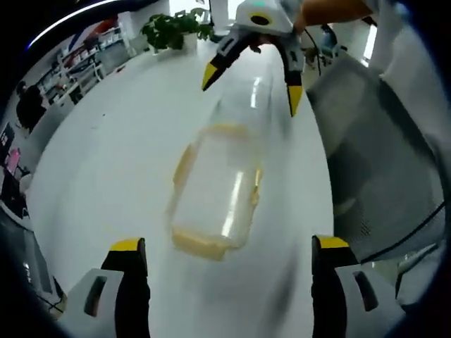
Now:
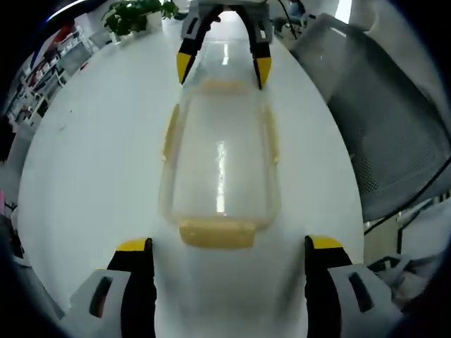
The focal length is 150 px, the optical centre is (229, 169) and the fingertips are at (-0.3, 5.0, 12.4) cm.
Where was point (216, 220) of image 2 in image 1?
[199, 235]
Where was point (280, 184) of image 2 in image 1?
[254, 220]
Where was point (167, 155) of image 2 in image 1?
[176, 182]
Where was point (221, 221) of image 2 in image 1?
[202, 236]
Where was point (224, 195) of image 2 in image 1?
[211, 218]
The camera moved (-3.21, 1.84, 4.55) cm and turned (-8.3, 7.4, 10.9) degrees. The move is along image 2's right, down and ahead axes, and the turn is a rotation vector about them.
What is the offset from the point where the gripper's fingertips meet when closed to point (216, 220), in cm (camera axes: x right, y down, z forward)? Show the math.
In image 1: (199, 235)
Lens distortion: small
Without the rotation = (199, 235) rotated by (8.3, -7.4, -10.9) degrees = (191, 218)
Shift in x = 191 - 216 = -25 px
Pixels from centre = 191 - 229 = -38 px
Depth = (focal length * move right - pixels from centre * move ahead) / shift = (150 * (-3.21) - (-38) * 4.55) / (-25) = (-481.5 - (-172.9)) / (-25) = -308.6 / (-25) = 12.3 cm
Right of the camera ~ -1.1 cm
Down from the camera ~ 4.4 cm
Offset = (right, down, depth) - fingertips = (-1.1, 4.4, 12.3) - (-0.3, 5.0, 12.4) = (-0.8, -0.6, -0.1) cm
Between the fingers? yes
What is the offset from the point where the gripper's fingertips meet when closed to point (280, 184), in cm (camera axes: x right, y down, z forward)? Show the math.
In image 1: (254, 220)
Lens distortion: small
Without the rotation = (254, 220) rotated by (8.3, -7.4, -10.9) degrees = (241, 193)
Shift in x = 241 - 280 = -39 px
Pixels from centre = 241 - 229 = 12 px
Depth = (focal length * move right - pixels from centre * move ahead) / shift = (150 * (-3.21) - 12 * 4.55) / (-39) = (-481.5 - 54.6) / (-39) = -536.1 / (-39) = 13.7 cm
Right of the camera ~ 4.9 cm
Down from the camera ~ 1.5 cm
Offset = (right, down, depth) - fingertips = (4.9, 1.5, 13.7) - (-0.3, 5.0, 12.4) = (5.2, -3.5, 1.3) cm
Between the fingers? no
